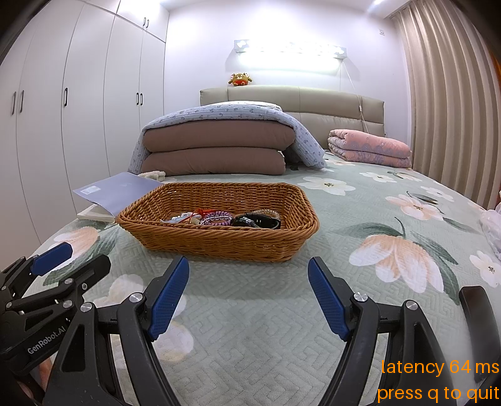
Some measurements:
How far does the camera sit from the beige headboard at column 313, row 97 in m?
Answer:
1.515
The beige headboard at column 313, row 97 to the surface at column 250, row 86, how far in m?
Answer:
0.604
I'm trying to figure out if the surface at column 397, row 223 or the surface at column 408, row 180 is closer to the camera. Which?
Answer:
surface at column 397, row 223
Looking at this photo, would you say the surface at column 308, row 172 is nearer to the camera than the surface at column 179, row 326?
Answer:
Nope.
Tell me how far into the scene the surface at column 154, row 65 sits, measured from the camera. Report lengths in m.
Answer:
1.442
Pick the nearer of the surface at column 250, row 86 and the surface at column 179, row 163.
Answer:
surface at column 179, row 163
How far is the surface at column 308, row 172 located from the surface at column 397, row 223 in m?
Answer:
0.472
